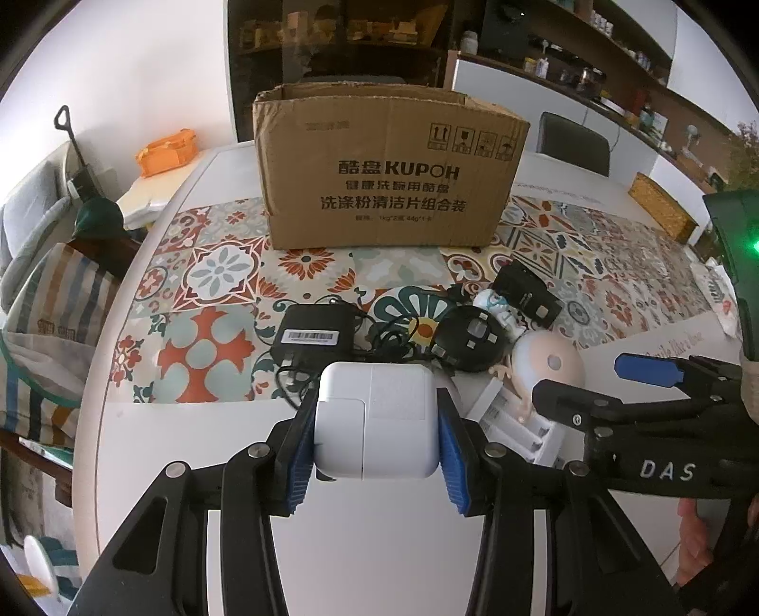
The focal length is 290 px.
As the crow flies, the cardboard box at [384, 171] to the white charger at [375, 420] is 0.199 m.
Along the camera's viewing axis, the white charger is 0.093 m out.
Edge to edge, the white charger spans 0.041 m.
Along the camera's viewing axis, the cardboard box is 0.216 m out.
